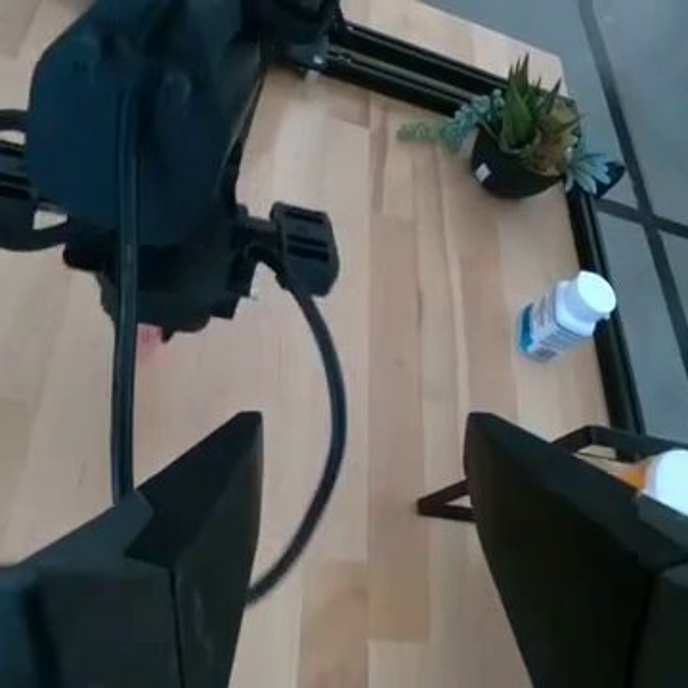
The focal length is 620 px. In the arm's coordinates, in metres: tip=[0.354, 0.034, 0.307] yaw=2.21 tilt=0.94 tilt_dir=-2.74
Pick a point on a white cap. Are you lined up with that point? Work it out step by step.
White cap: at (687, 484)
Going straight down, the gripper lands at: (155, 633)
Error right in the image ≈ 0.203 m
Error up in the image ≈ 0.046 m
Image right, in the arm's axes = (cos(yaw), sin(yaw)) = (cos(2.21), sin(2.21)) = (-0.597, 0.803)
Image up, in the arm's axes = (-sin(yaw), cos(yaw)) = (-0.803, -0.597)
Move = error right × image right + error up × image up = 0.203 × (-0.597, 0.803) + 0.046 × (-0.803, -0.597) = (-0.158, 0.136) m
Goal = tip + move = (0.354, 0.034) + (-0.158, 0.136) = (0.196, 0.170) m
Distance to move = √((-0.158)² + 0.136²) = 0.208 m
Lined up (within 0.02 m)? 0.208 ≥ 0.02, so no
